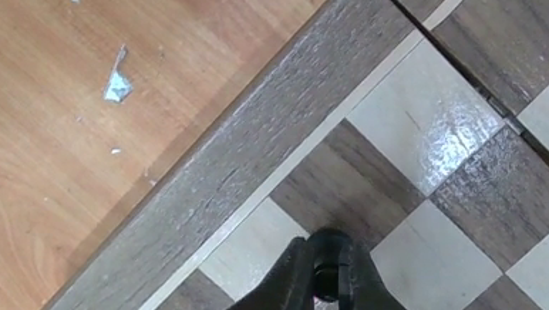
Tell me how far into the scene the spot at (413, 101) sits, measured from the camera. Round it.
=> Maybe 6 in.
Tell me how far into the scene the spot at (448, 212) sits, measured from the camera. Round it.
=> Maybe 6 in.
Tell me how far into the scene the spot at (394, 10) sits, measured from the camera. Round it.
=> Maybe 6 in.
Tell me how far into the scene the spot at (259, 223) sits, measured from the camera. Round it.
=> Maybe 7 in.
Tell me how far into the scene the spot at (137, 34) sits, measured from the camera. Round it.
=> Maybe 8 in.
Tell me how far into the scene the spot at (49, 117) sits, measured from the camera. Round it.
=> Maybe 8 in.
